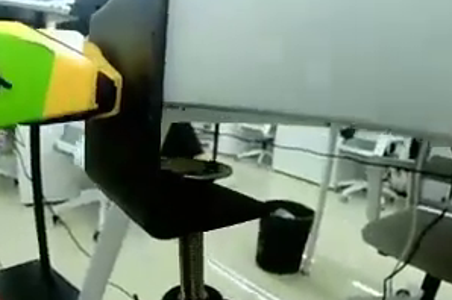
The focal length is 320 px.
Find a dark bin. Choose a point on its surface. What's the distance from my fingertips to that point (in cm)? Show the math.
Where the fingertips would meet: pixel (226, 290), depth: about 12.8 cm
Dark bin: pixel (284, 234), depth: about 136.9 cm
Ahead = object depth - fingertip depth = 136.9 - 12.8 = 124.1 cm
Right of the fingertips: about 36.7 cm
Down from the fingertips: about 27.6 cm
Total distance = sqrt(ahead^2 + right^2 + down^2) = sqrt(124.1^2 + 36.7^2 + 27.6^2) = 132.3 cm
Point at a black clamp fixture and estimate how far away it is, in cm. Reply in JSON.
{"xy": [132, 121], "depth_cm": 6.5}
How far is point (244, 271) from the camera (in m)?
1.38
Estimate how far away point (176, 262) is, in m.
1.42
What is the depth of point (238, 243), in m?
1.70
